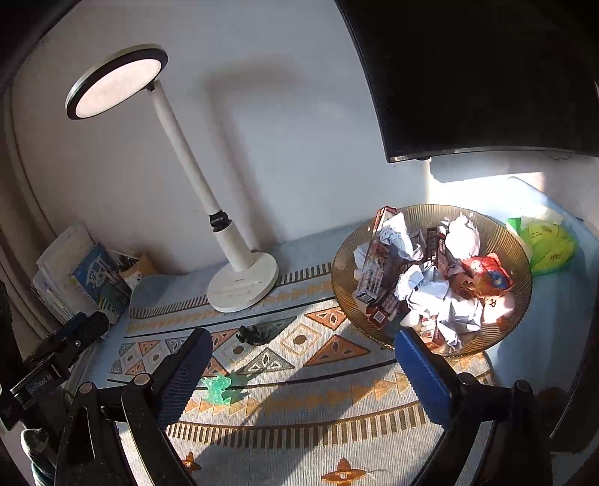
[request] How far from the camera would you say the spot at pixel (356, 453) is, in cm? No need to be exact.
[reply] 19 centimetres
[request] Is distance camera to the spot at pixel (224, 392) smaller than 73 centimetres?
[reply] yep
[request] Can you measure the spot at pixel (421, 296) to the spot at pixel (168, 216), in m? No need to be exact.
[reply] 0.53 metres
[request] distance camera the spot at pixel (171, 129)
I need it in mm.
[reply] 285 millimetres
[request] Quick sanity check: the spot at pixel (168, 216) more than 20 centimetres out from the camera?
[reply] yep
